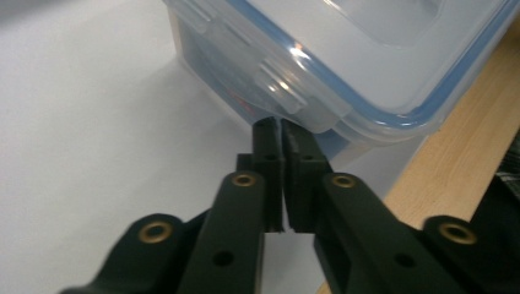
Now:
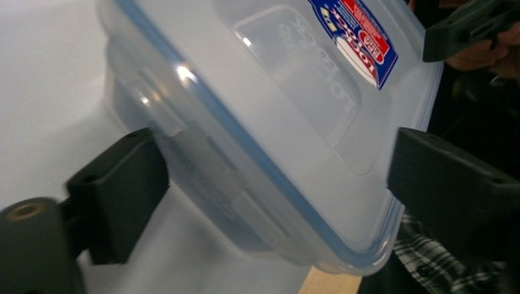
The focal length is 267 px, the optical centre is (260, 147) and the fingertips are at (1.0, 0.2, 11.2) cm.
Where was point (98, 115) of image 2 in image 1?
[173, 65]
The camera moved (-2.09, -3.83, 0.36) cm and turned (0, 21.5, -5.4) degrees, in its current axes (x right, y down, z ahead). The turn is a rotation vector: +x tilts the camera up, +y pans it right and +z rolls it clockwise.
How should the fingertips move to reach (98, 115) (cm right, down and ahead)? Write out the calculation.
Match in image 1: (173, 65)
Lens distortion: small
With the camera's turn undone = (173, 65) rotated by (0, -21.5, 5.4) degrees = (51, 32)
Shift in y = 32 - 115 = -83 px
Pixels from centre = 32 - 147 = -115 px
Depth = (focal length · move down - pixels from centre · move ahead) / shift = (267 · (-3.83) - (-115) · 0.36) / (-83) = (-1022.61 - (-41.4)) / (-83) = -981.21 / (-83) = 11.8 cm
Right of the camera = (x - centre x) · depth / focal length = (98 - 260) · 11.8 / 267 = -7.2 cm
Down from the camera = (y - centre y) · depth / focal length = (115 - 147) · 11.8 / 267 = -1.4 cm
Offset = (right, down, depth) - fingertips = (-7.2, -1.4, 11.8) - (1.0, 0.2, 11.2) = (-8.2, -1.6, 0.6) cm
Would closing now pinch that exact spot? no
